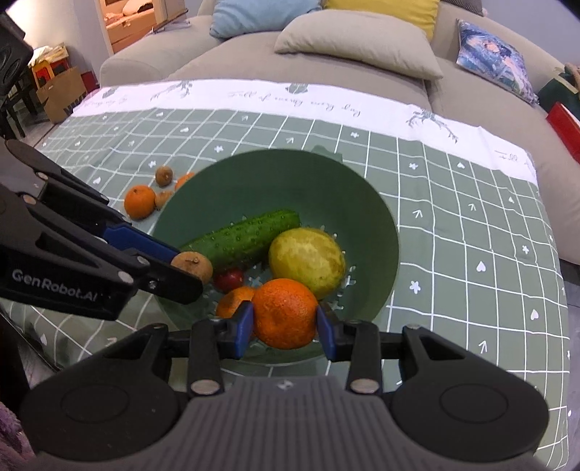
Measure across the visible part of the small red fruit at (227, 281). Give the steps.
Actual span ≈ 3.0 cm
Opposite edges: (215, 287), (244, 273)
Span in pixels = √((244 - 215)² + (287 - 273)²) = 32 px
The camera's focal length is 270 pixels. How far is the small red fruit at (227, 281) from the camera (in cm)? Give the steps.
Distance from the camera = focal length × actual span / span in pixels = 270 × 3.0 / 32 = 25.3 cm
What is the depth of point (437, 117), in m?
0.463
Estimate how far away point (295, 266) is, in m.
0.215
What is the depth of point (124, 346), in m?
0.070
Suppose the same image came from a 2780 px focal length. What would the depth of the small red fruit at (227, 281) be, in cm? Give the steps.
Distance from the camera = focal length × actual span / span in pixels = 2780 × 3.0 / 32 = 260.6 cm
